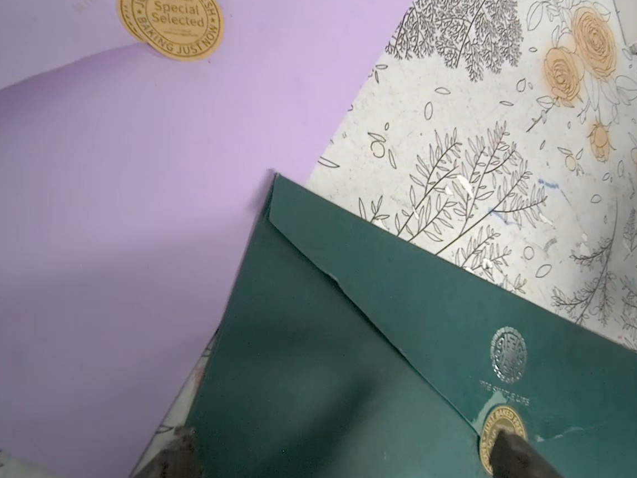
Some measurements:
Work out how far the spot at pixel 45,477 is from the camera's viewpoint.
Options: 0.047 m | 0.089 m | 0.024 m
0.089 m
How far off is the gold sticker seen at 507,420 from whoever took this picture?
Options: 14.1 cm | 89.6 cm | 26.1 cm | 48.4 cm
14.1 cm
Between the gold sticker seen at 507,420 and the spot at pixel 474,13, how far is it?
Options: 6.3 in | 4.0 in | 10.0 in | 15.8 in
6.3 in
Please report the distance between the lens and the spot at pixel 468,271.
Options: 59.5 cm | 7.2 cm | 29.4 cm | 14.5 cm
14.5 cm
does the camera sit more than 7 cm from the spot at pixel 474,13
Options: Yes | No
Yes
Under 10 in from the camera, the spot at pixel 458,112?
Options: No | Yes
Yes
